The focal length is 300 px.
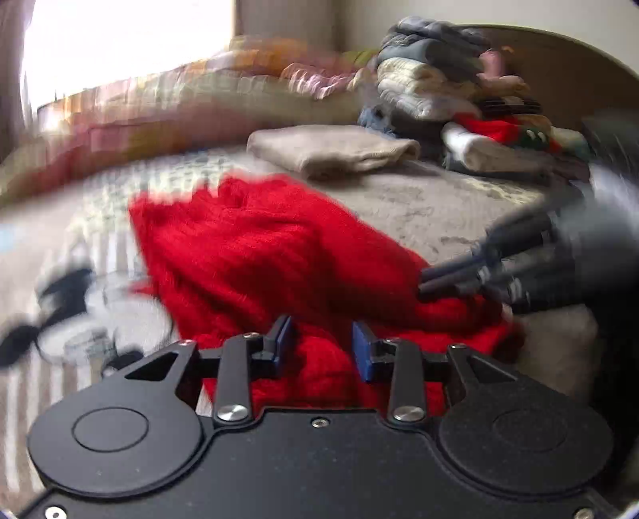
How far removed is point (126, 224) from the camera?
0.34m

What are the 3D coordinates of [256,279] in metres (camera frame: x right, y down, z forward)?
(-0.038, 0.012, 0.169)

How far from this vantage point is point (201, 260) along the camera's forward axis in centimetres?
17.9

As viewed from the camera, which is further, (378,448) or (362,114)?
(362,114)

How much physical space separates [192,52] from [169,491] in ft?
6.57

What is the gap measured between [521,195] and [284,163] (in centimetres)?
39.6

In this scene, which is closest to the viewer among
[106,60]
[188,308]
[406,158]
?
[188,308]

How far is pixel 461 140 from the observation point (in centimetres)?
48.5

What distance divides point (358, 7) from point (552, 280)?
2218 mm

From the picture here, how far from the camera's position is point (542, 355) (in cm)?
15.0

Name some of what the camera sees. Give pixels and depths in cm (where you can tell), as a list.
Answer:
- red sweater (256, 256): 17.5 cm
- bed (431, 200): 37.8 cm
- folded beige garment (332, 150)

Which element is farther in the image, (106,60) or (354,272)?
(106,60)

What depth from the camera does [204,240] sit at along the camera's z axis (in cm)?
20.2

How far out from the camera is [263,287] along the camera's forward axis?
16.9 cm

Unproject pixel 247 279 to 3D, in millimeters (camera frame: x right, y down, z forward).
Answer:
(-43, 12, 169)

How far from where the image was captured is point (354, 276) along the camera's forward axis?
18.3 cm

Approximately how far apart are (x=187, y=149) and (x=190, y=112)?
0.11 meters

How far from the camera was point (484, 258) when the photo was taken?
0.17m
